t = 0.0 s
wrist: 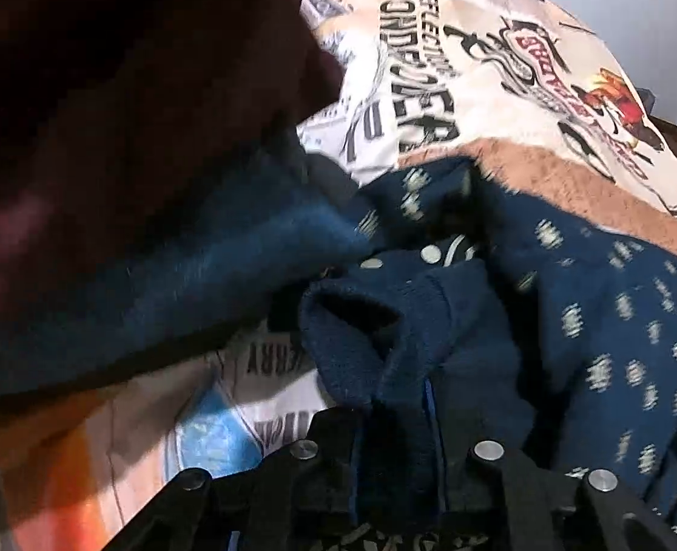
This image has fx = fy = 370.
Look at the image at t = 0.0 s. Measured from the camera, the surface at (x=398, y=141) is 21.6 cm away.
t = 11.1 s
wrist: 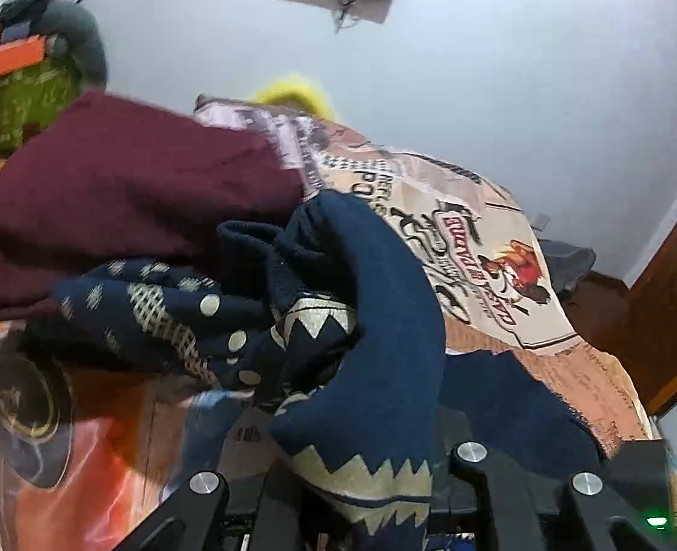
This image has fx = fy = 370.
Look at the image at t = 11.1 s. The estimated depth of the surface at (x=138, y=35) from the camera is 110.0 cm.
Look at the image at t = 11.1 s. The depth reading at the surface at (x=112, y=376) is 28.5 cm.
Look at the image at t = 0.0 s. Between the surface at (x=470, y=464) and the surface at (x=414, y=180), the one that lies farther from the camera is the surface at (x=414, y=180).
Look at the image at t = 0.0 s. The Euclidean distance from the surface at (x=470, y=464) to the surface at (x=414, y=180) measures 8.8 cm.
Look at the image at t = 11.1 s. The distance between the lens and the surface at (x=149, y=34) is 110.5 cm.
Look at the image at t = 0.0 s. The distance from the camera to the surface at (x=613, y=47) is 103.5 cm.
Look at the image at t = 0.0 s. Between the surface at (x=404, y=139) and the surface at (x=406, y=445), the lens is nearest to the surface at (x=406, y=445).
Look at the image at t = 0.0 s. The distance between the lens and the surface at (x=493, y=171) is 19.2 cm.
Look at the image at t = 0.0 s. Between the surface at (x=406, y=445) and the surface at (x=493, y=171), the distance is 16.4 cm.
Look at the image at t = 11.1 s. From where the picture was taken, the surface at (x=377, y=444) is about 6.3 cm away.
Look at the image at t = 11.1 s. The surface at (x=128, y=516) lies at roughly 21.3 cm from the camera.
